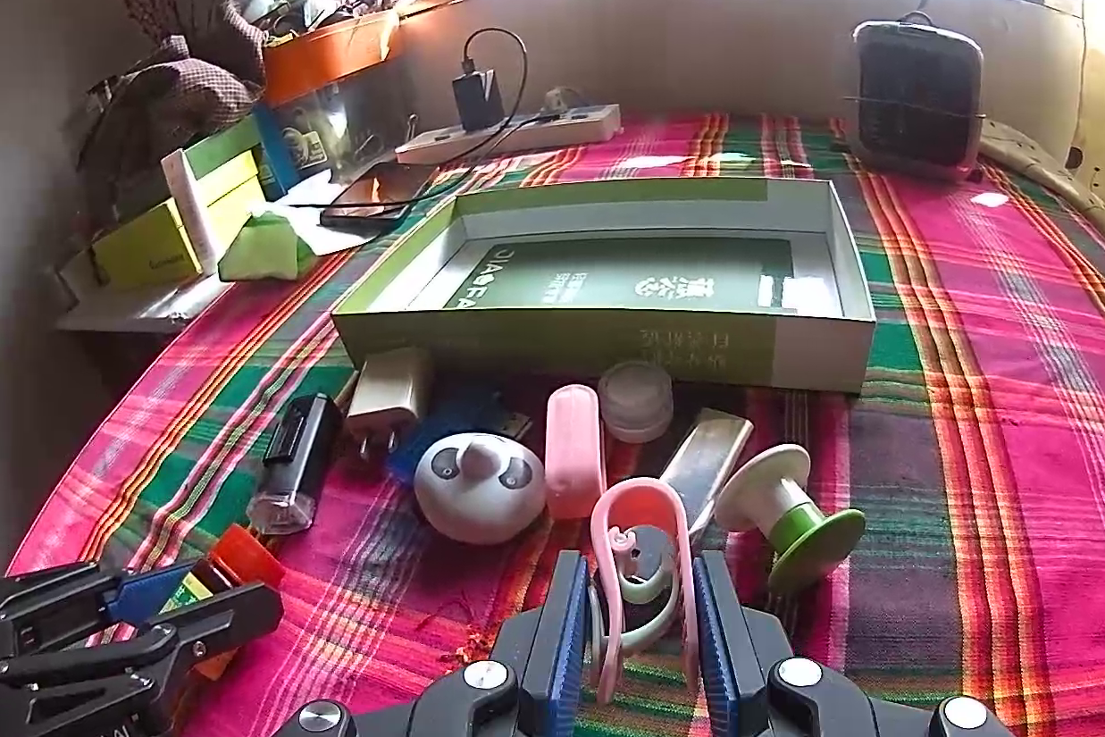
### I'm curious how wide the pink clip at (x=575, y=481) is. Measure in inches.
0.7

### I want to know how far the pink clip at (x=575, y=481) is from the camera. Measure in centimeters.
16.7

